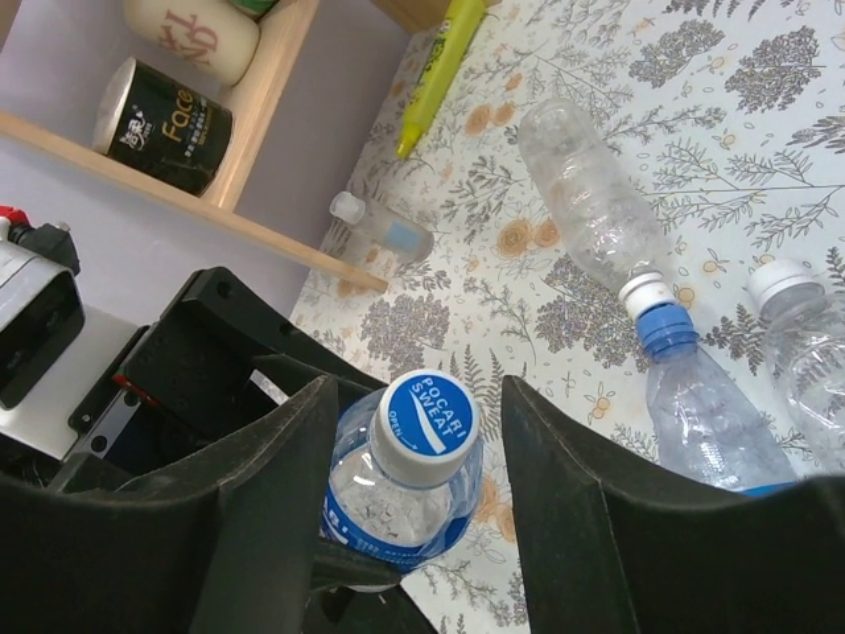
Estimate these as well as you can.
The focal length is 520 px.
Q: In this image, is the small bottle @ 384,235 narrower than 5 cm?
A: Yes
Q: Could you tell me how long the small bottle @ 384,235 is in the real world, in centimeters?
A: 12.1 cm
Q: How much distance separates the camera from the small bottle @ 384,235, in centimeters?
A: 55.0 cm
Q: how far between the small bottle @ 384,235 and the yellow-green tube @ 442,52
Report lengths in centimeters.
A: 26.3 cm
